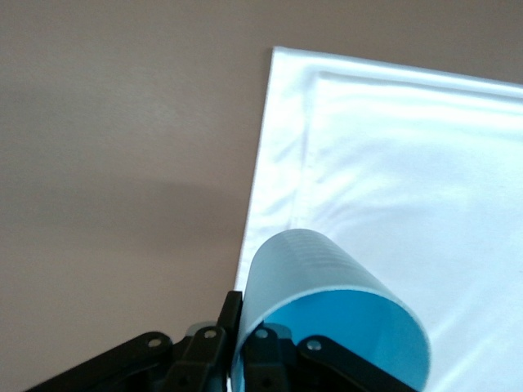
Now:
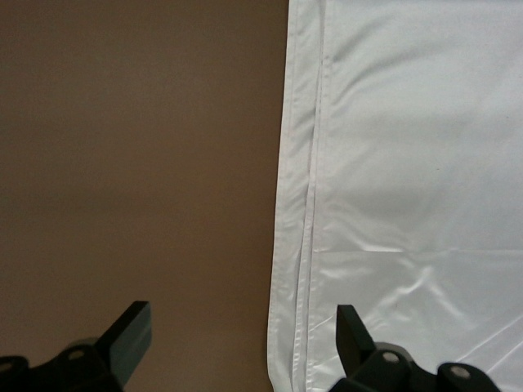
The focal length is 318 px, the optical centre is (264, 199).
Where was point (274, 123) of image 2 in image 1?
[236, 248]
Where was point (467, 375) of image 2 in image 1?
on the gripper
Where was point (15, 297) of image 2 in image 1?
out of view
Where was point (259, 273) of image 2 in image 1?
out of view
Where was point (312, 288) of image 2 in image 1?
out of view
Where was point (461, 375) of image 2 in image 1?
on the gripper
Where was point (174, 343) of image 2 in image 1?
out of view
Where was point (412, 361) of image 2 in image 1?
on the gripper
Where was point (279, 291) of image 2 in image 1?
out of view
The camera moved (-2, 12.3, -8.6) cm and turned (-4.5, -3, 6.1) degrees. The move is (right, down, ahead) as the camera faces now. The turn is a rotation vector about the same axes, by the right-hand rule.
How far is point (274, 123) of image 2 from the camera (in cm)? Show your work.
Same point in image 1: (236, 248)
Lens distortion: small
Without the rotation = (236, 248) rotated by (4.5, 3, -6.1) degrees = (257, 224)
Shift in y = 224 − 123 = 101 px
Pixels from centre = 224 − 199 = 25 px
Depth = (focal length × move down − pixels from centre × move ahead) / shift = (318 × 12.3 − 25 × (-8.6)) / 101 = (3911.4 − (-215)) / 101 = 4126.4 / 101 = 40.9 cm
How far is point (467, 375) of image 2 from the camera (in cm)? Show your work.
Same point in image 1: it moves with the camera, so can't triangulate
Estimated depth ≈ 9.3 cm
